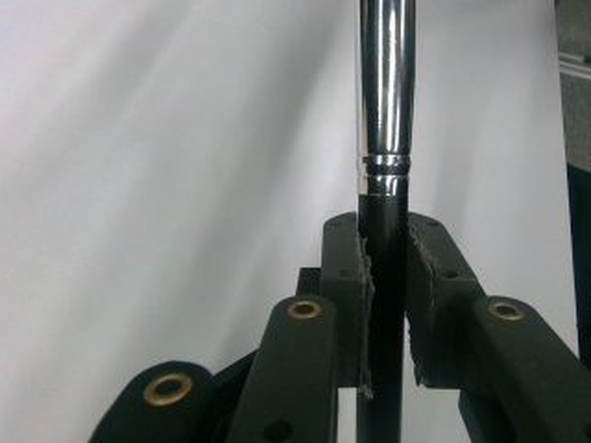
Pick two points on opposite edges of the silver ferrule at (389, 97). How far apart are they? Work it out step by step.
Actual size ≈ 1.1 cm
Opposite edges: (359, 97), (412, 97)
Size in pixels = 412 − 359 = 53 px
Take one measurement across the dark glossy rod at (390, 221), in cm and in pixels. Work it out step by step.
Actual size ≈ 1.1 cm
Opposite edges: (359, 221), (407, 221)
Size in pixels = 407 − 359 = 48 px
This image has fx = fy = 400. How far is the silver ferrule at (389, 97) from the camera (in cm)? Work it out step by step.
Depth = focal length × actual size / size in pixels = 400 × 1.1 / 53 = 8.3 cm
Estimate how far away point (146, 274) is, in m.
0.161
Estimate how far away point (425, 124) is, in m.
0.210
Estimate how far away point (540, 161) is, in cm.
20.7
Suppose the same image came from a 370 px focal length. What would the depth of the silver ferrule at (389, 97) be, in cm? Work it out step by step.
Depth = focal length × actual size / size in pixels = 370 × 1.1 / 53 = 7.7 cm
